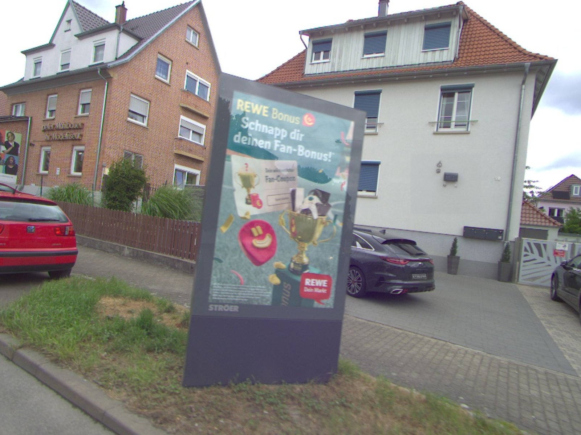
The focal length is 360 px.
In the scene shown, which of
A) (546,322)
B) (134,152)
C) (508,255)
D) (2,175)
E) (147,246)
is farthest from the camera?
(2,175)

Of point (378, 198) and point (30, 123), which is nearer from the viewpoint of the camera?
point (378, 198)

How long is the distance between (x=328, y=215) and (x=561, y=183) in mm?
52744

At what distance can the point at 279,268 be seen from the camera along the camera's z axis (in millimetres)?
3123

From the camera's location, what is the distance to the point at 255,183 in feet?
10.0

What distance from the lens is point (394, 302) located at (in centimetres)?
748

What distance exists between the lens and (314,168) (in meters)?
3.21

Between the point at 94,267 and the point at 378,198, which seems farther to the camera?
the point at 378,198

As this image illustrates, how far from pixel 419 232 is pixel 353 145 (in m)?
11.2

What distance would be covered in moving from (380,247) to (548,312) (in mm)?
4377

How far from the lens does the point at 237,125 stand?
300cm

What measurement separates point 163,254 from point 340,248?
21.4ft

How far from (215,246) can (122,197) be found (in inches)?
389

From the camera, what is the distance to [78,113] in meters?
20.8

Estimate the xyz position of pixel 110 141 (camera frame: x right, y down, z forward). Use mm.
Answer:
(-9512, -3859, 19302)

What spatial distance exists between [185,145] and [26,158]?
392 inches

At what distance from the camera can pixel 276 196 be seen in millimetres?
3123

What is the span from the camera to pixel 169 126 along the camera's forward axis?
2246 centimetres

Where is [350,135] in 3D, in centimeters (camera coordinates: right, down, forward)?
(56, -73, 335)

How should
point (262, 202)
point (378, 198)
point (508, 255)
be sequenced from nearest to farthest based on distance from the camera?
point (262, 202), point (508, 255), point (378, 198)

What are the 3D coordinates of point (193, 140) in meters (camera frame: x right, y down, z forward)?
(-6.50, -4.96, 24.30)

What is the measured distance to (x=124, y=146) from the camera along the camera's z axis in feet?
65.6

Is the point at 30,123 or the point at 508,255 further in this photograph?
the point at 30,123
